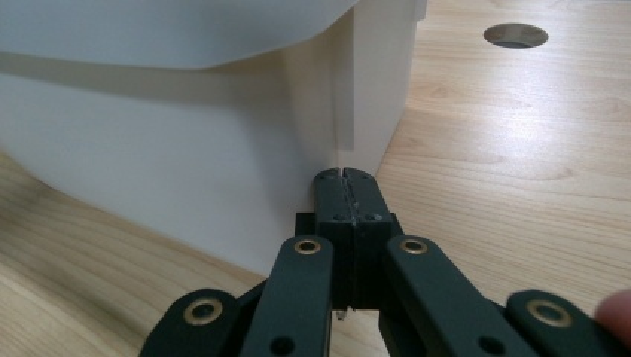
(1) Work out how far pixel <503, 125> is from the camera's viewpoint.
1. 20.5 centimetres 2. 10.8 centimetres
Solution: 1.
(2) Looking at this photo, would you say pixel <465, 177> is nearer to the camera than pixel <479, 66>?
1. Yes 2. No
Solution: 1.
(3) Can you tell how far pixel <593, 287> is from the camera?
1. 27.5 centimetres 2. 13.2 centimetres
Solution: 2.
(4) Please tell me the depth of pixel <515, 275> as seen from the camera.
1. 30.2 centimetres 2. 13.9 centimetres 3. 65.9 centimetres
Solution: 2.
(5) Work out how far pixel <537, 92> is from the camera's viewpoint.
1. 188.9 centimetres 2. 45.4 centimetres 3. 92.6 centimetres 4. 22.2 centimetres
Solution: 4.
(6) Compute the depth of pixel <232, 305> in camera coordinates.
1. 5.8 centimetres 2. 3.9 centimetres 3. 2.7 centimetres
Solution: 1.
